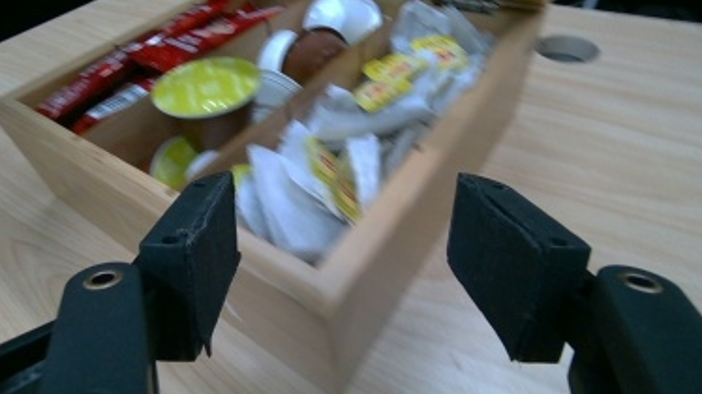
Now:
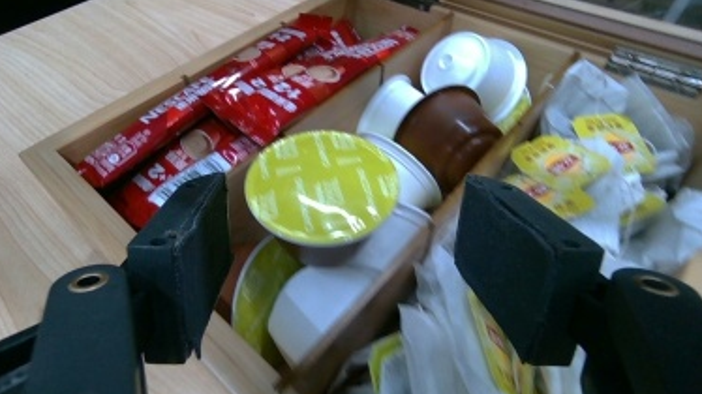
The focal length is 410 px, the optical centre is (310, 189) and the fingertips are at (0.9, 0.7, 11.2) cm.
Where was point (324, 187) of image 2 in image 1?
[207, 86]
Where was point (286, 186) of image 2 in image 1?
[181, 89]
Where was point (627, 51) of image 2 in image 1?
out of view
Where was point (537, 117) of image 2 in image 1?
[384, 42]
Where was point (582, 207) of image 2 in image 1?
[406, 91]
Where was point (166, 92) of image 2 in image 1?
[100, 56]
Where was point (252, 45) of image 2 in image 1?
[170, 20]
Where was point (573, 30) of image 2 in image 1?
out of view
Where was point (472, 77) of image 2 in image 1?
[334, 21]
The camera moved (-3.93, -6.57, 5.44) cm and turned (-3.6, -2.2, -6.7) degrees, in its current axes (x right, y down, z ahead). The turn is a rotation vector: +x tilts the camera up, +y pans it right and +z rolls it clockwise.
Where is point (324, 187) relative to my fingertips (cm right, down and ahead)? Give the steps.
Match in image 1: (207, 86)
Lens distortion: small
Without the rotation = (207, 86) rotated by (3.6, 2.2, 6.7) degrees = (236, 49)
Parallax in y = 49 - 187 = -138 px
Pixels from centre = 49 - 189 = -140 px
Depth = (focal length × move down - pixels from centre × move ahead) / parallax = (410 × (-6.57) - (-140) × 5.44) / (-138) = (-2693.7 - (-761.6)) / (-138) = -1932.1 / (-138) = 14.0 cm
Right of the camera = (x - centre x) × depth / focal length = (324 - 310) × 14.0 / 410 = 0.5 cm
Down from the camera = (y - centre y) × depth / focal length = (187 - 189) × 14.0 / 410 = -0.1 cm
Offset = (right, down, depth) - fingertips = (0.5, -0.1, 14.0) - (0.9, 0.7, 11.2) = (-0.4, -0.8, 2.8) cm
Between the fingers? no
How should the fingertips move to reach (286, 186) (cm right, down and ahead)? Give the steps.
Match in image 1: (181, 89)
Lens distortion: small
Without the rotation = (181, 89) rotated by (3.6, 2.2, 6.7) degrees = (210, 49)
Parallax in y = 49 - 186 = -137 px
Pixels from centre = 49 - 189 = -140 px
Depth = (focal length × move down - pixels from centre × move ahead) / parallax = (410 × (-6.57) - (-140) × 5.44) / (-137) = (-2693.7 - (-761.6)) / (-137) = -1932.1 / (-137) = 14.1 cm
Right of the camera = (x - centre x) × depth / focal length = (286 - 310) × 14.1 / 410 = -0.8 cm
Down from the camera = (y - centre y) × depth / focal length = (186 - 189) × 14.1 / 410 = -0.1 cm
Offset = (right, down, depth) - fingertips = (-0.8, -0.1, 14.1) - (0.9, 0.7, 11.2) = (-1.7, -0.8, 2.9) cm
Between the fingers? no
